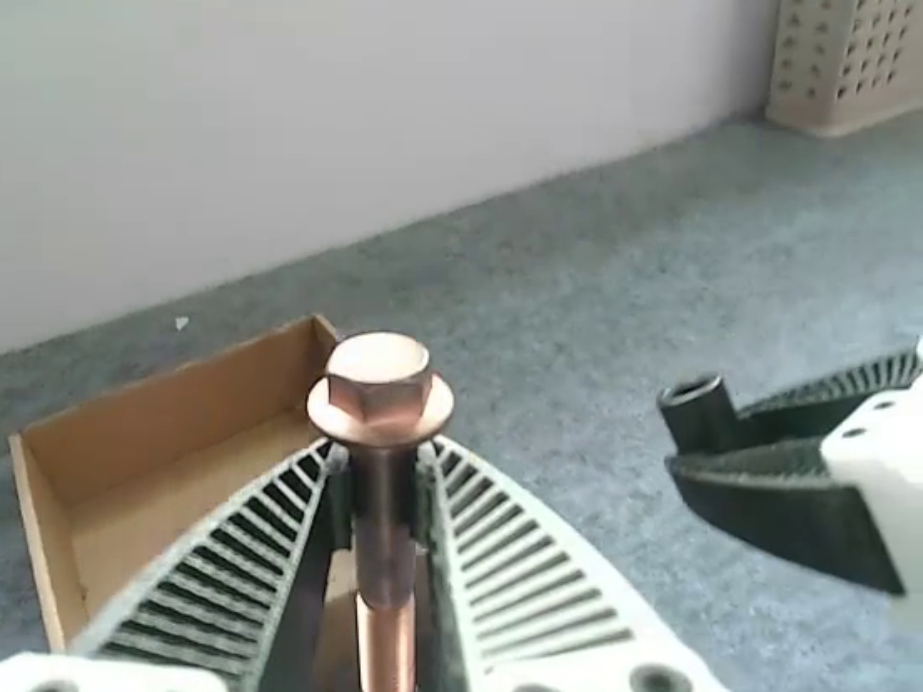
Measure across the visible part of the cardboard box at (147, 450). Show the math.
Physical size ≈ 15.8 cm
Edge pixels: (29, 549), (306, 318)
Apparent size = √((306 − 29)² + (549 − 318)²) = 361 px
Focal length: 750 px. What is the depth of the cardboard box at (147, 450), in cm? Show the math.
Depth = focal length × physical size ÷ apparent size = 750 × 15.8 ÷ 361 = 32.8 cm
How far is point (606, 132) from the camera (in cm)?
57.5
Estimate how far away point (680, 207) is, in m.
0.526
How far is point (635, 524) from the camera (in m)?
0.318
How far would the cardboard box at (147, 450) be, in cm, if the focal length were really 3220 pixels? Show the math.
Depth = focal length × physical size ÷ apparent size = 3220 × 15.8 ÷ 361 = 140.9 cm
